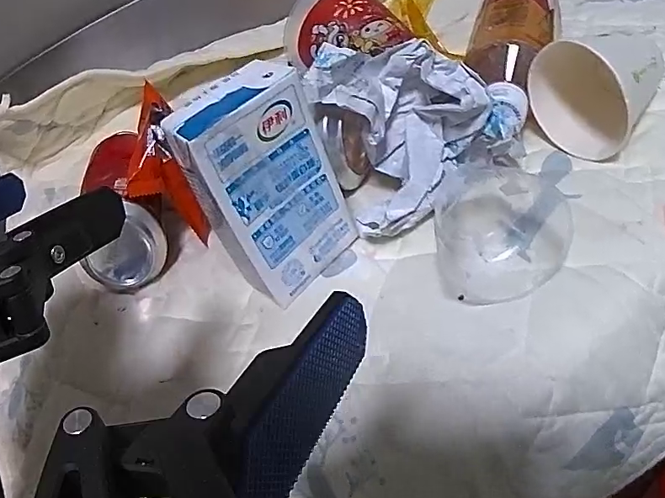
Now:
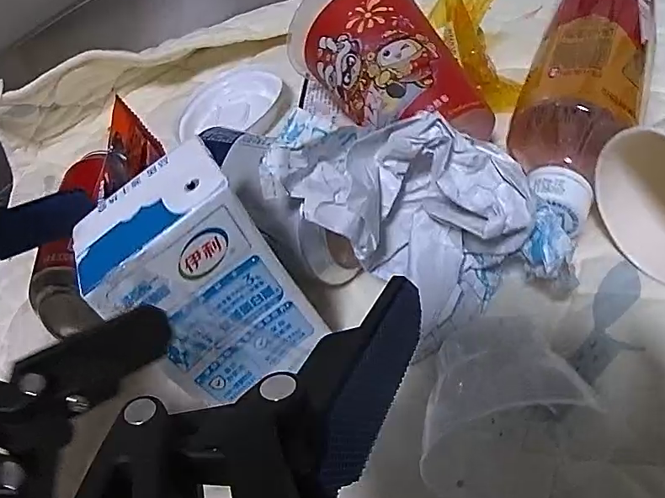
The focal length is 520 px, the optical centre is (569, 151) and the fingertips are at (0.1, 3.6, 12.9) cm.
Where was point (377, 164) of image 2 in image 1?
[380, 82]
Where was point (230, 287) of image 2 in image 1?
[287, 153]
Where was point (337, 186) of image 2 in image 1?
[357, 89]
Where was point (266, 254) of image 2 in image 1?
[313, 130]
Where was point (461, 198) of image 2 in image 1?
[443, 86]
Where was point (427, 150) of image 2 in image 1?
[415, 65]
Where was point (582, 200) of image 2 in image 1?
[521, 101]
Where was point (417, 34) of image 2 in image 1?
[387, 17]
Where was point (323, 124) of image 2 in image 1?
[344, 52]
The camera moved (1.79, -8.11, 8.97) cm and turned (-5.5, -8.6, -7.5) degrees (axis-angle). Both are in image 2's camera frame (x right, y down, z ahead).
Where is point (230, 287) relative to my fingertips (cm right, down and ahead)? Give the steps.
Match in image 1: (287, 153)
Lens distortion: too large to triangulate
Depth: about 14.1 cm
Right of the camera: about -11.2 cm
Down from the camera: about 4.5 cm
Offset = (right, down, depth) - fingertips = (-11.2, 4.5, 14.1) - (0.1, 3.6, 12.9) = (-11.3, 0.9, 1.2) cm
Would closing now pinch that exact spot? no
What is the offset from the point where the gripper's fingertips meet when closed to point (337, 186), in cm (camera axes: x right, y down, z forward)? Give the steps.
Match in image 1: (357, 89)
Lens distortion: large, but it mostly cancels out here
Corrected for the turn = (357, 89) rotated by (5.5, 8.6, 7.5) degrees = (453, 20)
Parallax in y = 20 - 186 = -166 px
Pixels from centre = 20 - 151 = -131 px
Depth = (focal length * move down - pixels from centre * move ahead) / parallax = (520 * (-8.11) - (-131) * 8.97) / (-166) = (-4217.2 - (-1175.07)) / (-166) = -3042.13 / (-166) = 18.3 cm
Right of the camera: about -8.8 cm
Down from the camera: about 1.3 cm
Offset = (right, down, depth) - fingertips = (-8.8, 1.3, 18.3) - (0.1, 3.6, 12.9) = (-8.9, -2.3, 5.4) cm
Would closing now pinch that exact spot? no
